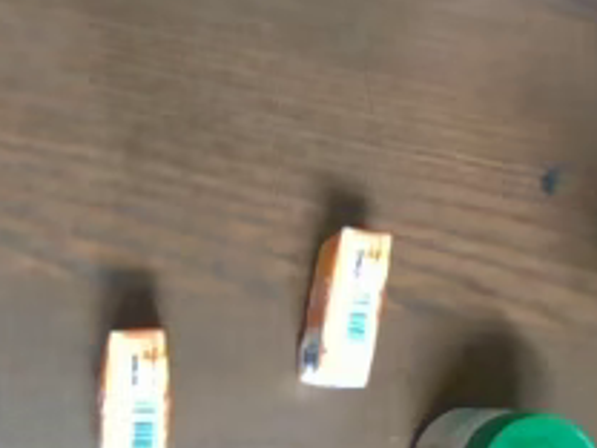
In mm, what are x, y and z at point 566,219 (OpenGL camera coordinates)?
(156, 3, -550)

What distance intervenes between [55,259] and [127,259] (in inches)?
1.41

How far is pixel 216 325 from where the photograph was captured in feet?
1.59

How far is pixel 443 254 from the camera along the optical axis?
1.725ft

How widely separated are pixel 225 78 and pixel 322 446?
0.663 feet

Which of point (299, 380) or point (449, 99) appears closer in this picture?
point (299, 380)

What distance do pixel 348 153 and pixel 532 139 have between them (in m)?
0.12

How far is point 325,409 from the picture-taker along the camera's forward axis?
19.47 inches

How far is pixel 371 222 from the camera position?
0.52m

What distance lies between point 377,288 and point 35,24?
226 mm

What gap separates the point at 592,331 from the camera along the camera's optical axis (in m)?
0.54

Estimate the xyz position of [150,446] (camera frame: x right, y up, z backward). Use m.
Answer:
(-0.066, -0.098, -0.417)

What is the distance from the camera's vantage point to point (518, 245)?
21.21 inches

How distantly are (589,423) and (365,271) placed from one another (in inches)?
6.89

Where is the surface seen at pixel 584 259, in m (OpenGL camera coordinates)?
(0.166, -0.020, -0.548)

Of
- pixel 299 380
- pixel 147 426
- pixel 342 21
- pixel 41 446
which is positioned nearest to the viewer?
pixel 147 426

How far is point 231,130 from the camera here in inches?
19.86

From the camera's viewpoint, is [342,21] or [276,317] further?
[342,21]

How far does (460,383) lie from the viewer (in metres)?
0.52

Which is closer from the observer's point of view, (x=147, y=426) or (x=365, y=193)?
(x=147, y=426)

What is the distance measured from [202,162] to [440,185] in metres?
0.14

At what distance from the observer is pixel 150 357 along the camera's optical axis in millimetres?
422

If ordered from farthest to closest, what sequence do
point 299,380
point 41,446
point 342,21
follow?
point 342,21 → point 299,380 → point 41,446
